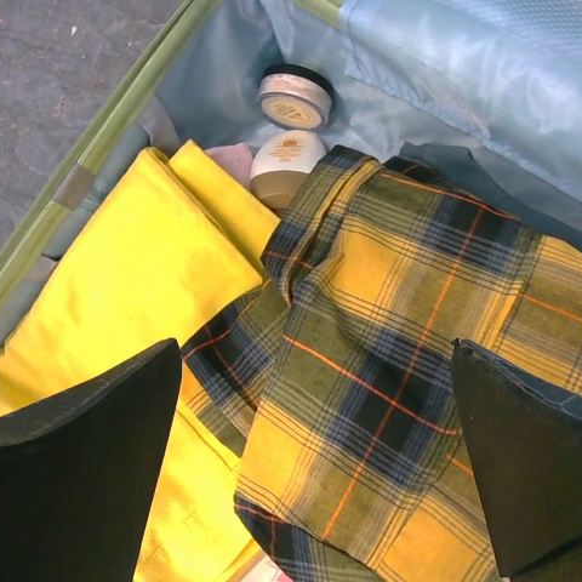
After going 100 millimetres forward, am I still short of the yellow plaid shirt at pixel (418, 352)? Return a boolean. false
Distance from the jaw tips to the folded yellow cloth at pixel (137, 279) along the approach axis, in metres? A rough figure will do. Close to 0.15 metres.
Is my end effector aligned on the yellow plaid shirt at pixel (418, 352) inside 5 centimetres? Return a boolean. false
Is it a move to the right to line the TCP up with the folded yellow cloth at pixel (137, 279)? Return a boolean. false
